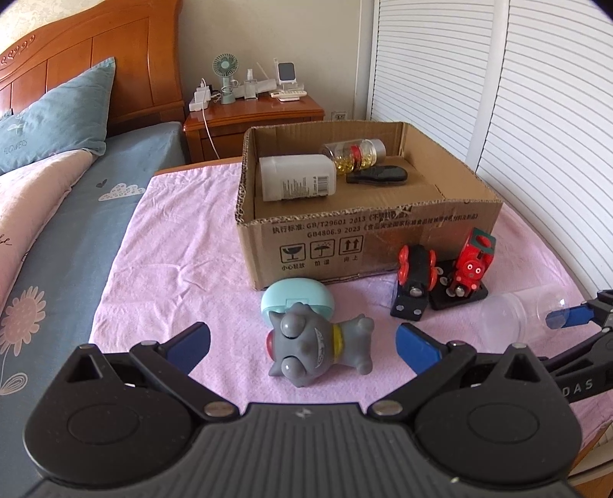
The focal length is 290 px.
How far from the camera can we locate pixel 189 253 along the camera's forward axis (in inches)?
11.47

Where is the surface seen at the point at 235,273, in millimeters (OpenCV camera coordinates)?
(-66, 16, 273)

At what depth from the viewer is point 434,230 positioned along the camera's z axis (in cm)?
23.5

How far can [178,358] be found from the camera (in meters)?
0.099

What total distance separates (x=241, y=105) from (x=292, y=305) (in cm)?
94.7

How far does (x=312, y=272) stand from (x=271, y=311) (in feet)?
0.187

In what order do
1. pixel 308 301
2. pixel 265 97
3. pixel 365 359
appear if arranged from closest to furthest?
pixel 365 359 → pixel 308 301 → pixel 265 97

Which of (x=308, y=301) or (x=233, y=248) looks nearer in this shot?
(x=308, y=301)

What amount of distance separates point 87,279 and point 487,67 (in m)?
0.944

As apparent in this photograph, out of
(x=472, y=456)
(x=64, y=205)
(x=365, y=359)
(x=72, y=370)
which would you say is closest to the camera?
(x=472, y=456)

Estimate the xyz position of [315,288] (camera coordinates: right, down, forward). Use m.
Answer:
(0.011, 0.025, 0.231)

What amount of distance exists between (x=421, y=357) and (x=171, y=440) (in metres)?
0.102

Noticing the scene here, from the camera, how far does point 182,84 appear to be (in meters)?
0.967

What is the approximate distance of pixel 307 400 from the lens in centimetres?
18.6

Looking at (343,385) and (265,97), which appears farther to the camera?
(265,97)

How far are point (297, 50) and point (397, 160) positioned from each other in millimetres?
978

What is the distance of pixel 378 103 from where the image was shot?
1.140m

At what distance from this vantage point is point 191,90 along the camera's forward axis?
1.002 metres

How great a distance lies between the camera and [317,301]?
22.1 cm

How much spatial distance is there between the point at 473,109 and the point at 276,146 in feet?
1.954

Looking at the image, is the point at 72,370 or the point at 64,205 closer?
the point at 72,370

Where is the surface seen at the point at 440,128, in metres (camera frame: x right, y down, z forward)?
(0.444, -0.415, 0.777)

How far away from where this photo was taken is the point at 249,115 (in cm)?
83.3
